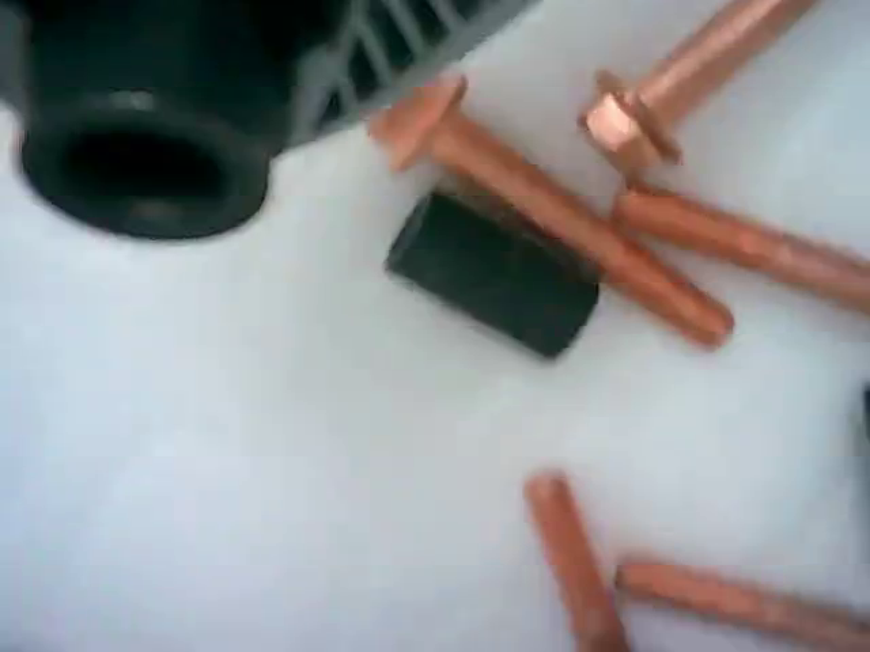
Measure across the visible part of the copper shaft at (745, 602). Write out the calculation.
True size ≈ 1.5 cm
Endpoints: (739, 625), (750, 585)
Size in the image = √((750 − 739)² + (625 − 585)²) = 41 px
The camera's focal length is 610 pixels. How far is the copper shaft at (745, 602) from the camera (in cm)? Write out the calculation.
Depth = focal length × true size ÷ size in the image = 610 × 1.5 ÷ 41 = 22.3 cm
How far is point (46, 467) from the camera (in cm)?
21.7
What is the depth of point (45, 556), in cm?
20.8
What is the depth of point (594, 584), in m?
0.222
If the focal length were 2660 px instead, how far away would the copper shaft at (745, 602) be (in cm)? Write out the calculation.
Depth = focal length × true size ÷ size in the image = 2660 × 1.5 ÷ 41 = 97.3 cm
